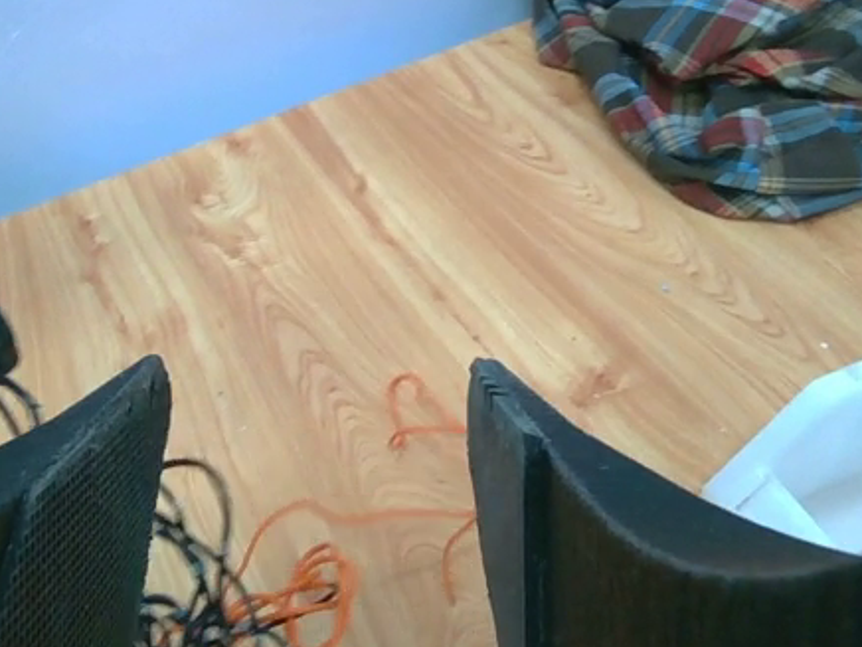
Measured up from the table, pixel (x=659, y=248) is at 0 millimeters.
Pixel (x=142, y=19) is 80 millimeters above the table.
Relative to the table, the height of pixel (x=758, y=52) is 40 millimeters.
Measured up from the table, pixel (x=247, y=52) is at 31 millimeters.
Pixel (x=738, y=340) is 0 millimeters above the table.
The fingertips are 235 millimeters off the table.
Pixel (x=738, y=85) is 23 millimeters above the table.
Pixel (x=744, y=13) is 57 millimeters above the table.
